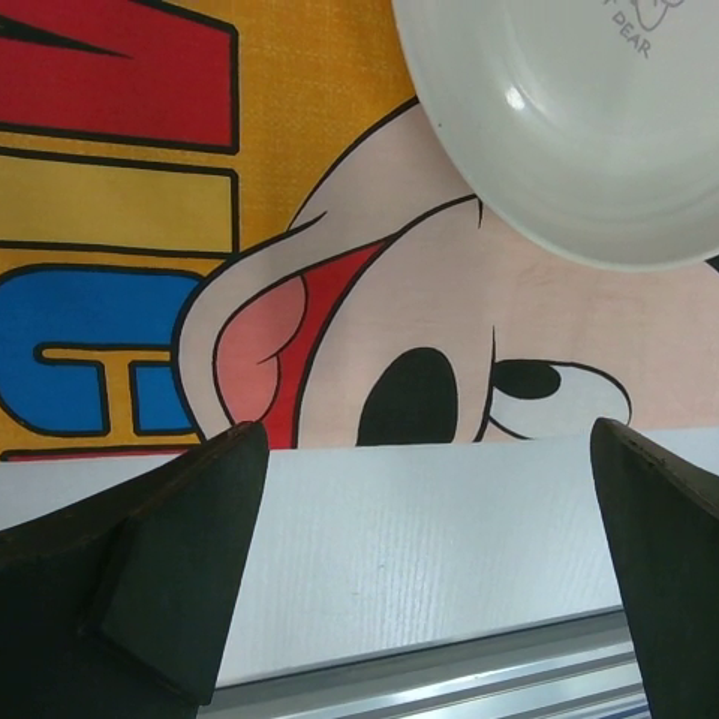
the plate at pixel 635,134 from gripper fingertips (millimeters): 143
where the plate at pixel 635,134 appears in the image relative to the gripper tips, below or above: above
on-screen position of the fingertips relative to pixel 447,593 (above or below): above
